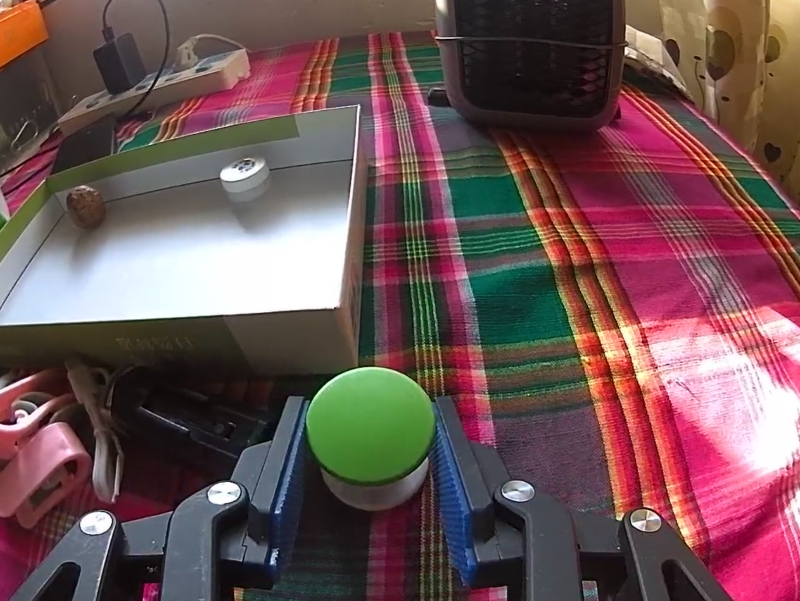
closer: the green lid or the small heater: green lid
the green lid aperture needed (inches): 1.3
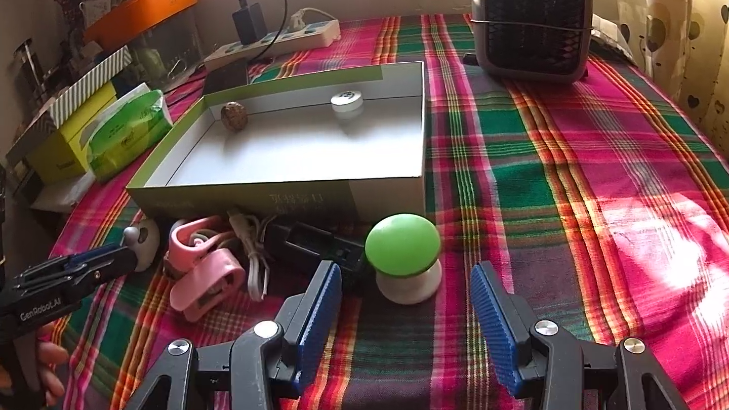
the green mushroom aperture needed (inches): 1.2
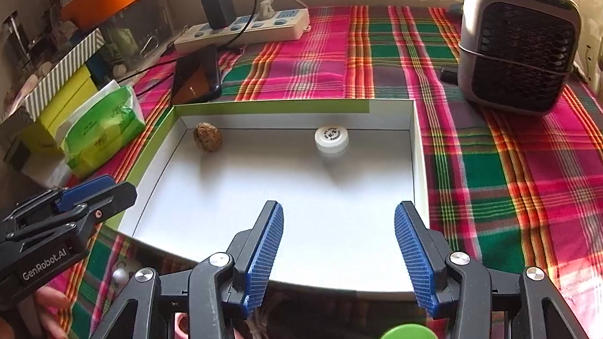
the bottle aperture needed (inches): 1.0
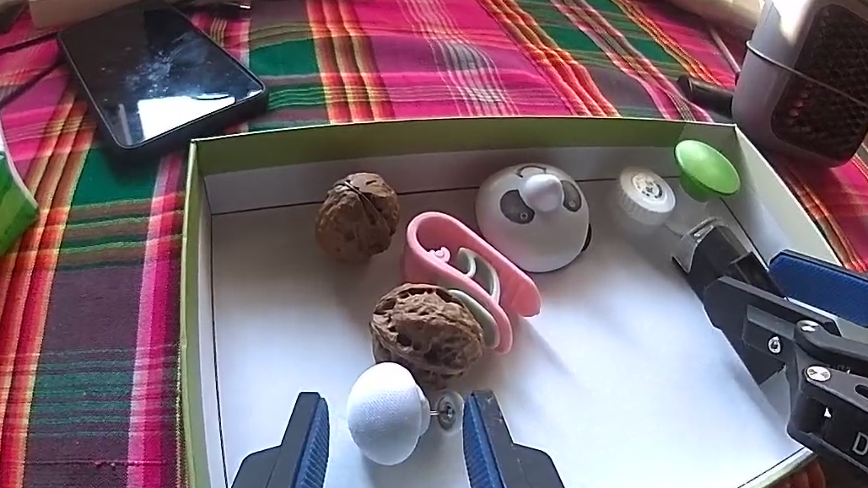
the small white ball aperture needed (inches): 0.8
